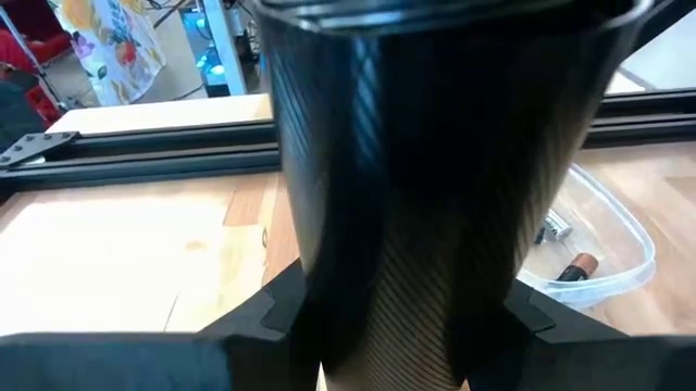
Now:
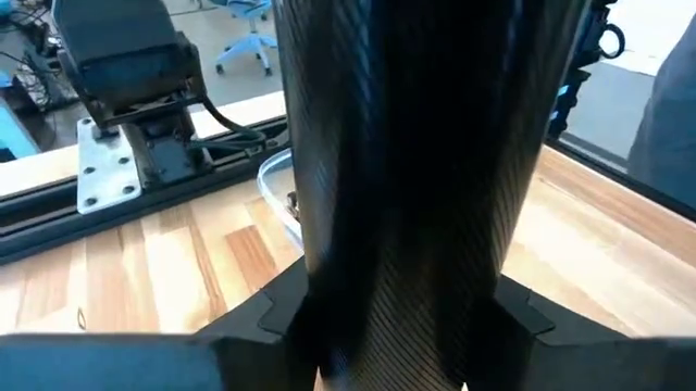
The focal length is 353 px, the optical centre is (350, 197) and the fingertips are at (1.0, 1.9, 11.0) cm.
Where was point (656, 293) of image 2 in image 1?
out of view
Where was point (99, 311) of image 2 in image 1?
[279, 235]
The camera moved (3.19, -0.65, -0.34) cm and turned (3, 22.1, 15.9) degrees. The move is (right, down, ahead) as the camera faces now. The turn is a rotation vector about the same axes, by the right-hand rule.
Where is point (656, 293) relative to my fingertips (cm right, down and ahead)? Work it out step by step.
Match in image 1: out of view, so can't triangulate
Estimated depth ~ 25.4 cm
Right of the camera ~ 22.3 cm
Down from the camera ~ 7.0 cm
Offset = (right, down, depth) - fingertips = (22.3, 7.0, 25.4) - (1.0, 1.9, 11.0) = (21.3, 5.1, 14.4) cm
Between the fingers? no
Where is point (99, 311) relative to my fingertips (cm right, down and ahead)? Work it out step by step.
Match in image 1: (279, 235)
Lens distortion: small, but there's too little parallax to triangulate reliably
Estimated depth ~ 25.7 cm
Right of the camera ~ -18.5 cm
Down from the camera ~ 8.4 cm
Offset = (right, down, depth) - fingertips = (-18.5, 8.4, 25.7) - (1.0, 1.9, 11.0) = (-19.5, 6.5, 14.7) cm
Between the fingers? no
